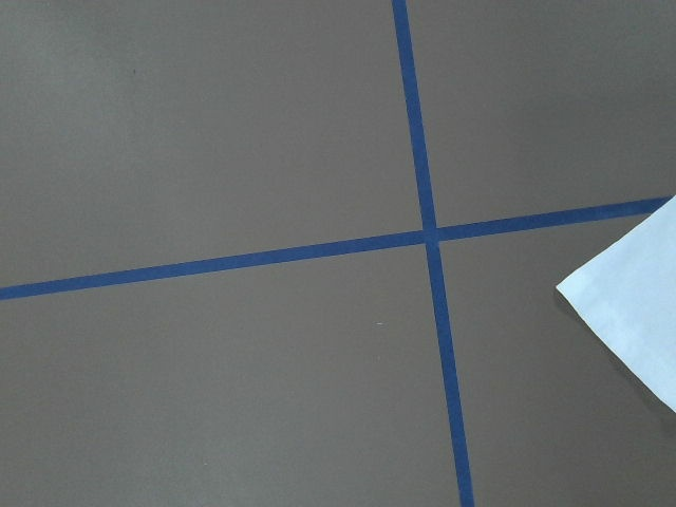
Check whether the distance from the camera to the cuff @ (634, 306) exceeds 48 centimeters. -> no
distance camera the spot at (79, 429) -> 38.7 centimeters
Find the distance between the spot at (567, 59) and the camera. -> 34.2 centimeters
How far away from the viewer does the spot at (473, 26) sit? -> 34.9 centimeters
